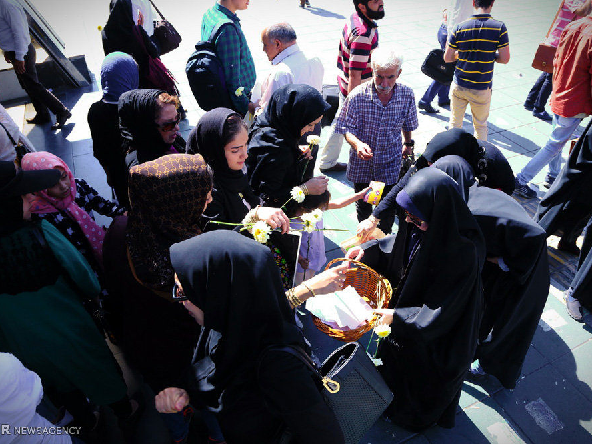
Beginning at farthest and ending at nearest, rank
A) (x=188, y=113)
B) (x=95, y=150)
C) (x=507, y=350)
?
(x=188, y=113)
(x=95, y=150)
(x=507, y=350)

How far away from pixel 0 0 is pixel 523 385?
844 centimetres

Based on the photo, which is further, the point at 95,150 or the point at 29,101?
the point at 29,101

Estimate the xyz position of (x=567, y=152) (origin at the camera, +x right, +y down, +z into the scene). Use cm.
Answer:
(462, -119, 613)

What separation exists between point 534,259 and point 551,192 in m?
2.10

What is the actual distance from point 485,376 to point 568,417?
632 mm

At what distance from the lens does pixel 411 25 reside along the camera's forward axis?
11.5m

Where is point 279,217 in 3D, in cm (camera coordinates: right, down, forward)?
(-11, -3, 242)

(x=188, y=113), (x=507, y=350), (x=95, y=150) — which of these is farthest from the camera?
(x=188, y=113)

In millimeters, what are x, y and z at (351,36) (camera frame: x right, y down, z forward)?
(784, -2620, 5046)

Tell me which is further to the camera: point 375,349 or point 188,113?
point 188,113

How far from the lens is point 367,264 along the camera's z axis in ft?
9.83

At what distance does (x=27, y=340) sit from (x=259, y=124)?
2267 millimetres

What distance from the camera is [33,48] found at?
6.35 metres

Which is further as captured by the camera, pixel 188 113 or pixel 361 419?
pixel 188 113

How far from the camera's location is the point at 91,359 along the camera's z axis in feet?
7.88

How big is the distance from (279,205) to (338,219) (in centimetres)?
189

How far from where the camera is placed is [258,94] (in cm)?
427

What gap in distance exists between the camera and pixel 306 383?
158 centimetres

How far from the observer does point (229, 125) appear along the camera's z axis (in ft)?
8.37

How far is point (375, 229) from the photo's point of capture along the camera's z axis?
3291 mm

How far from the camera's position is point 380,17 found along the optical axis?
4.99m

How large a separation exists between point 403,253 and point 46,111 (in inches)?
288
